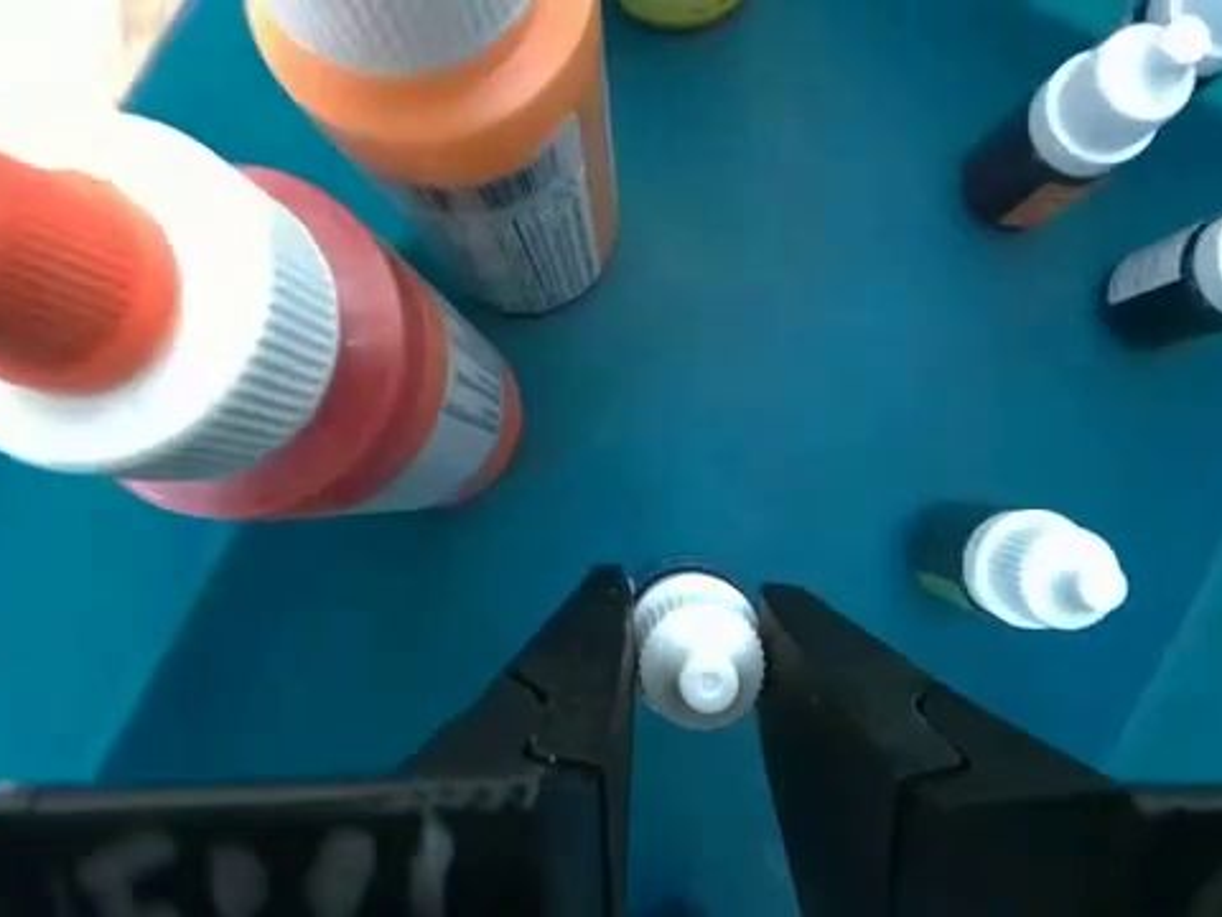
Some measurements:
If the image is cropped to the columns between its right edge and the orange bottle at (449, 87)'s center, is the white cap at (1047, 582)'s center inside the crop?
yes
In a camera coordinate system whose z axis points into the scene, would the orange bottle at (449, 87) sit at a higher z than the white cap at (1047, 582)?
no
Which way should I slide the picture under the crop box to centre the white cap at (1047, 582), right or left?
left
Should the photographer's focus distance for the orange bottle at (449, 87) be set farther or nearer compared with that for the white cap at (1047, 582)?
nearer
